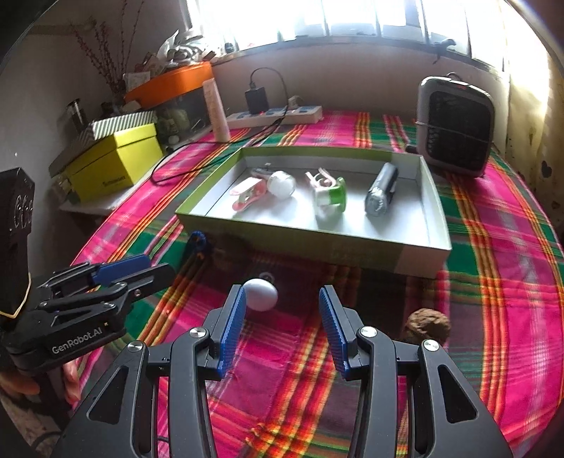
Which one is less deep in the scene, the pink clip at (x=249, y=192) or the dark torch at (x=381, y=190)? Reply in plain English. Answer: The dark torch, I think.
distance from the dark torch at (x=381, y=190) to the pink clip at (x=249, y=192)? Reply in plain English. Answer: 13.5 cm
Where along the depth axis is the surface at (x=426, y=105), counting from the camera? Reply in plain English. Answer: Depth: 19.3 cm.
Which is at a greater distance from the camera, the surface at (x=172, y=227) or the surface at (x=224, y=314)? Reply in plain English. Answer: The surface at (x=172, y=227) sits farther back.
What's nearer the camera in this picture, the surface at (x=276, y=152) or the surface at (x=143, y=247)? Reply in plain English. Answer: The surface at (x=143, y=247) is in front.
